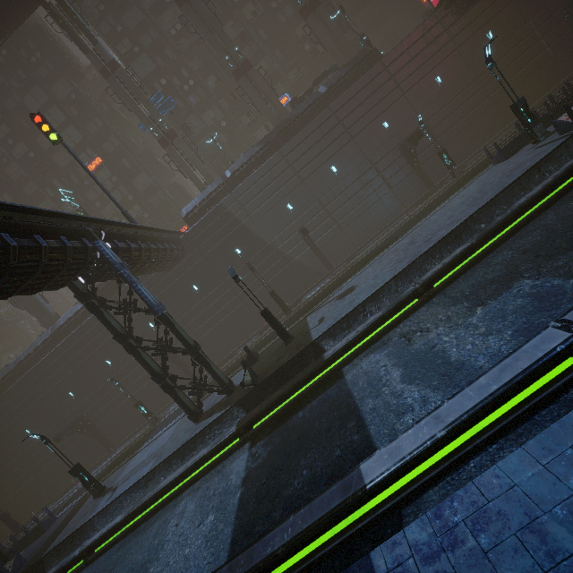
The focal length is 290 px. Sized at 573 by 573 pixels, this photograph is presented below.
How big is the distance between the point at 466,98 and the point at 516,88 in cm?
474

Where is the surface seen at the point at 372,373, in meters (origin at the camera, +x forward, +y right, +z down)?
(10.25, 3.09, 3.12)

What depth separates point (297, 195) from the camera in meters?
27.6

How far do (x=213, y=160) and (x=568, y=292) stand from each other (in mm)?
36999

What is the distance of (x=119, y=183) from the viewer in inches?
1453

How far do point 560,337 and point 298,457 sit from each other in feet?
25.0

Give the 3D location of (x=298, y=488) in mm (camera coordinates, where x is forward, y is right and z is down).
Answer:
(8094, 341, 5704)

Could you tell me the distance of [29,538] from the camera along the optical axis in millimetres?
20312

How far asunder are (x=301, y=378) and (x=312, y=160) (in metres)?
21.8

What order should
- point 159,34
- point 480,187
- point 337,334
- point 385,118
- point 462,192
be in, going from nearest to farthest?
point 337,334 → point 480,187 → point 462,192 → point 385,118 → point 159,34

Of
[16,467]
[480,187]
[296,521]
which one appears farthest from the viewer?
[16,467]

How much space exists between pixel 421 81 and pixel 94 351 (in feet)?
135

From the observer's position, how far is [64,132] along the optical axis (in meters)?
36.2

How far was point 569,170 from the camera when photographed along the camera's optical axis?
11.2 metres

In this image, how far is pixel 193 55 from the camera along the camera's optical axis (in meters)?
36.2

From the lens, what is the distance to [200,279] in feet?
94.3

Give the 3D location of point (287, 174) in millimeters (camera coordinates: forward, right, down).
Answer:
(27188, 127, -10663)

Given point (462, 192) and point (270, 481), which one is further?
point (462, 192)

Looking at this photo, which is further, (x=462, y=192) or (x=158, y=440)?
(x=158, y=440)

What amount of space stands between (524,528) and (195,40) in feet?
161

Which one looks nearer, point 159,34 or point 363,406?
point 363,406

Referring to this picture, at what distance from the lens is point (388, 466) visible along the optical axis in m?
5.75

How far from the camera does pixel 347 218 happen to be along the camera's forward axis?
27688 mm
